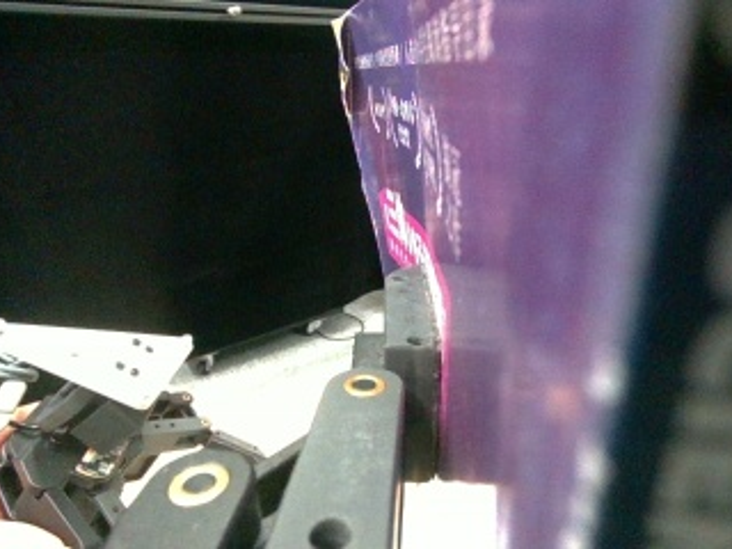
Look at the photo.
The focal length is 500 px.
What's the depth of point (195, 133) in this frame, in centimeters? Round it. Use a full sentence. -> Relative to the camera, point (195, 133) sits at a depth of 126 cm.
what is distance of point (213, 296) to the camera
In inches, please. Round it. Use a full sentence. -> Along the camera's viewing axis, point (213, 296) is 58 in out.
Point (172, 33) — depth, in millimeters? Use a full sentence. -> From where the picture was taken, point (172, 33) is about 1154 mm away.
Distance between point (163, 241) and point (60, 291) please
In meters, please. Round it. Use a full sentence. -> Point (163, 241) and point (60, 291) are 0.26 m apart.
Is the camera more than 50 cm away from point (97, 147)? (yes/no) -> Yes
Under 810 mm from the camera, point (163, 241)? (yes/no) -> No
